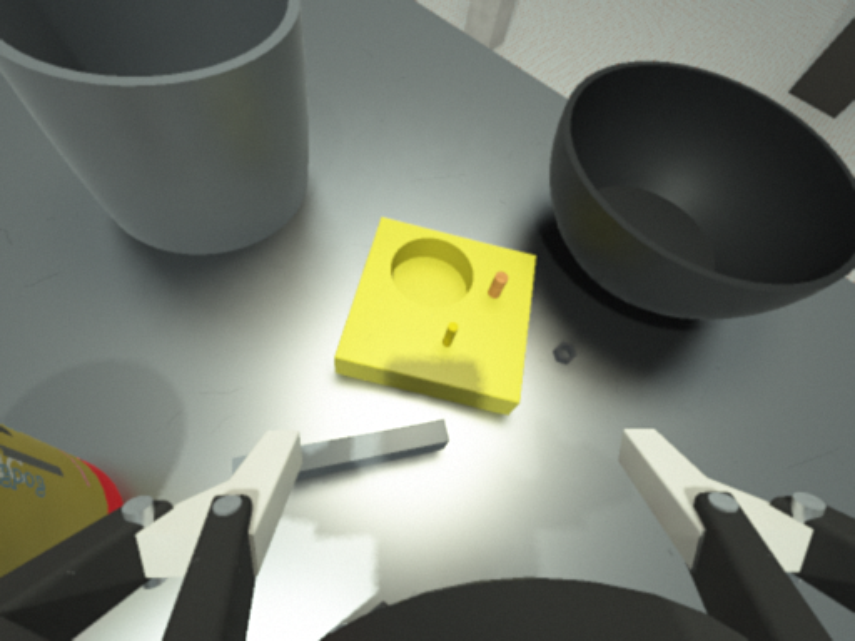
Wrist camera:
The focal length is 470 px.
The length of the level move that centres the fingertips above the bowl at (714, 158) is 20 centimetres.
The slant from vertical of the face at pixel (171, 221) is 4 deg.
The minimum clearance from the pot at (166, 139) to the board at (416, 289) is 5 centimetres.
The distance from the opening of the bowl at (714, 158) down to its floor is 6 centimetres.
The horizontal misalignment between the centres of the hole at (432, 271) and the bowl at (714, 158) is 14 centimetres.
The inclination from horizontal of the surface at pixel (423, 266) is 2 deg.
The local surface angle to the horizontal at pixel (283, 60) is 90 deg.
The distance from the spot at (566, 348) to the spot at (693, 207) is 14 centimetres.
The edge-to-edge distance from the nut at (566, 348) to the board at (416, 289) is 2 centimetres.
